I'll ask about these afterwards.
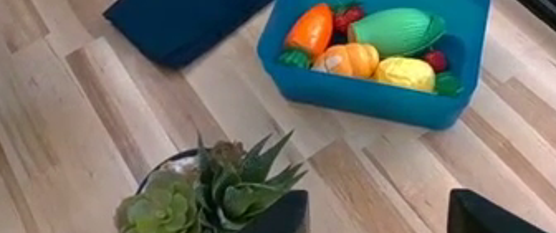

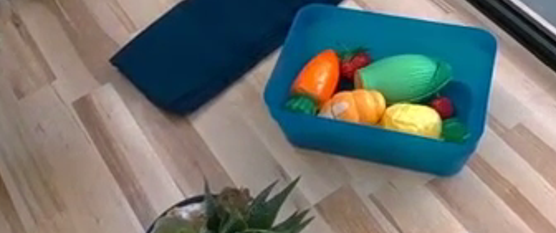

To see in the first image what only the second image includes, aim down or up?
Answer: up
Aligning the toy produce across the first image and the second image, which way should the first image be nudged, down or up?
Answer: down
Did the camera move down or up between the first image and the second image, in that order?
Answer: up
